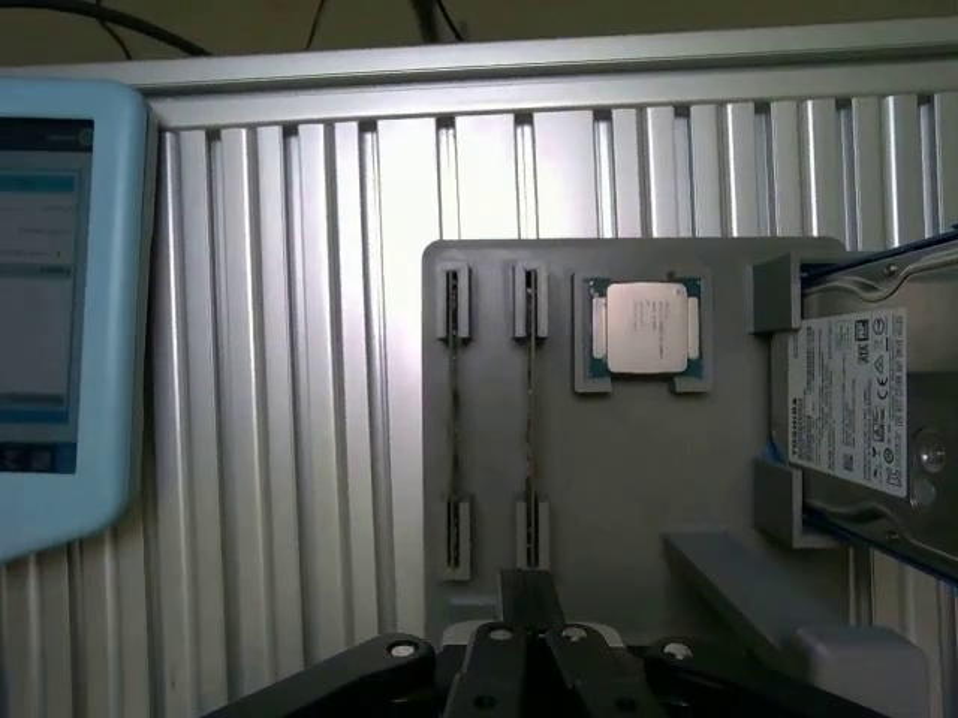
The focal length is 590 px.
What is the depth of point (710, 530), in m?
0.286
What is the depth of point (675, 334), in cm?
27.4
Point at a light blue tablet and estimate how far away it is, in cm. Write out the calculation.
Position in the image: (78, 141)
Edge pixels: (77, 81), (77, 536)
Apparent size = 536 - 81 = 455 px
Actual size: about 20.9 cm
Distance = focal length * actual size / apparent size = 590 * 20.9 / 455 = 27.1 cm
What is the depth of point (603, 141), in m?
0.298
